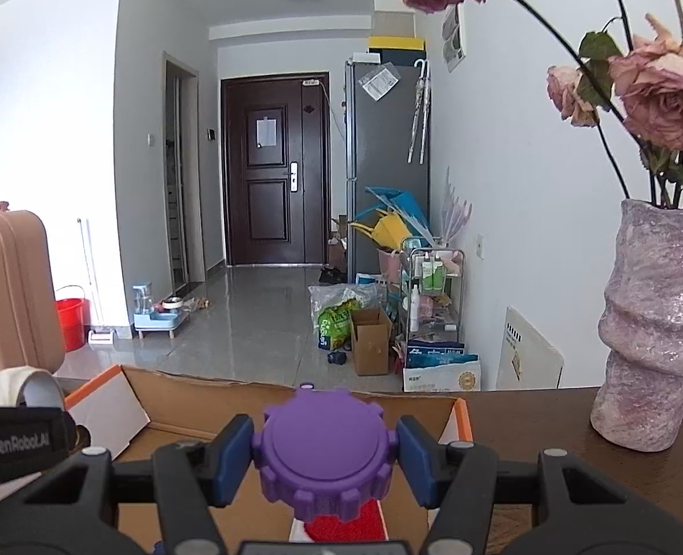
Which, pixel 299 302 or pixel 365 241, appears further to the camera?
pixel 299 302

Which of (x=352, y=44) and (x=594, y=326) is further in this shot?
(x=352, y=44)

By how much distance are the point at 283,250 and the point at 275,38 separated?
2356 mm

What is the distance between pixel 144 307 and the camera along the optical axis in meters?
2.683

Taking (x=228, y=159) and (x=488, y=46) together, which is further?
(x=228, y=159)

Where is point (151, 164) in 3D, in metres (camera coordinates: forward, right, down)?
(2.947, -1.406, -0.877)

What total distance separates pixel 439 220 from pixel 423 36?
1457mm

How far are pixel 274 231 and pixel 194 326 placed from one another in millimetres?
1939

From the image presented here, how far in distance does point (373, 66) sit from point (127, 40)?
165.9cm

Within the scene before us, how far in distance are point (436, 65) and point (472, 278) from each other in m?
1.441

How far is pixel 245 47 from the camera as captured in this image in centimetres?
412.3

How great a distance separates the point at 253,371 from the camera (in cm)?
224.7

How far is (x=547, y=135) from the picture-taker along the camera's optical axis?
1035 mm

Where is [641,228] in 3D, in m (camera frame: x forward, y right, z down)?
(0.315, 0.267, -0.051)

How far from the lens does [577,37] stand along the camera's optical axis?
77.4cm

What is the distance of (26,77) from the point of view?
7.137ft

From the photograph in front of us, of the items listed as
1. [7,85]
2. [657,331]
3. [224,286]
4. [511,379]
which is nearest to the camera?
[657,331]

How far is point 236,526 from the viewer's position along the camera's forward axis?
269mm

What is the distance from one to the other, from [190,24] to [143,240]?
7.211 ft

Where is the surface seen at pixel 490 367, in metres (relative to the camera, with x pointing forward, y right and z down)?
(1.498, 0.551, 0.321)

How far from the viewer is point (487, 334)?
1556mm

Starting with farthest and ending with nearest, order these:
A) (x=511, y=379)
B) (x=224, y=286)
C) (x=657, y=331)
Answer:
(x=224, y=286) > (x=511, y=379) > (x=657, y=331)

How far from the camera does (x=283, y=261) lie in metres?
4.706
